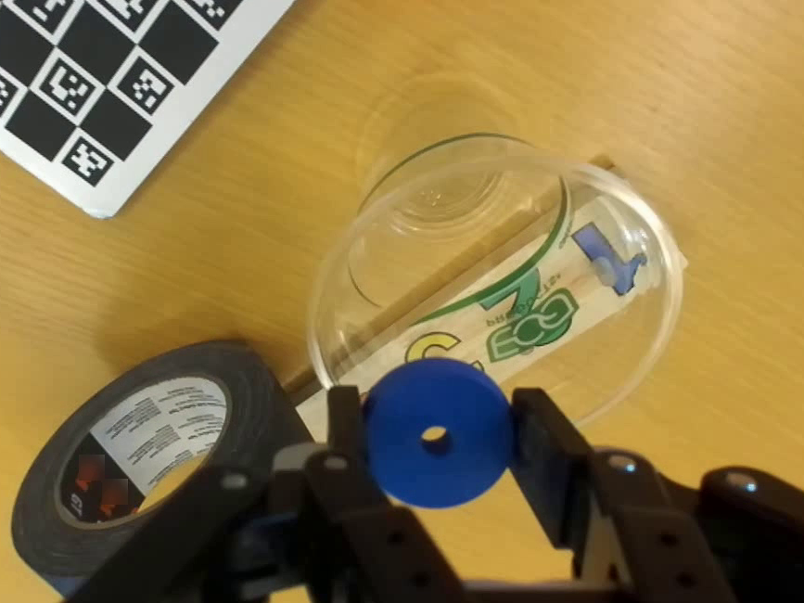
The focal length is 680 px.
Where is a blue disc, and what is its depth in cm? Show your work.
Location: (437, 392)
Opposite edges: (430, 358), (448, 507)
Size in the image = sqrt((448 - 430)**2 + (507 - 358)**2) = 150 px
True size ~ 3.6 cm
Distance = focal length * true size / size in the image = 680 * 3.6 / 150 = 16.3 cm
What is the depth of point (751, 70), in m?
0.241
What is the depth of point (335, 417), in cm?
14.7
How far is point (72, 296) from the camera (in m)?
0.309
